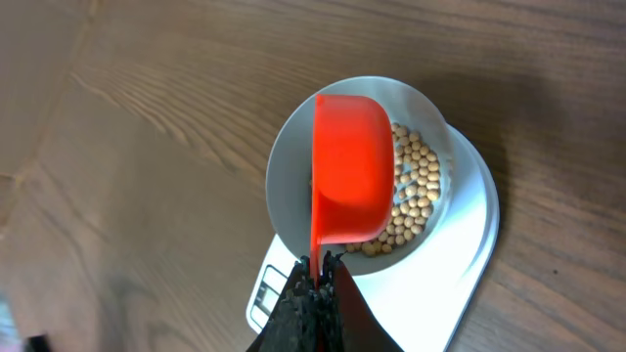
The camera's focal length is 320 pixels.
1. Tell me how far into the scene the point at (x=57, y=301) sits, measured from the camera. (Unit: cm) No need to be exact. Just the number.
51
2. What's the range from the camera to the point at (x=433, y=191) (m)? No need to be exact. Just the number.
0.20
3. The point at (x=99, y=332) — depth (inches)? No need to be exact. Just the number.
17
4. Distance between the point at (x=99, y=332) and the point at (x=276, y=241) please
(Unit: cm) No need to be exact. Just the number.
34
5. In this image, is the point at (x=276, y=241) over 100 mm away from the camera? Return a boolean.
True
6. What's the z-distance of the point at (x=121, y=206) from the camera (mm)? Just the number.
466
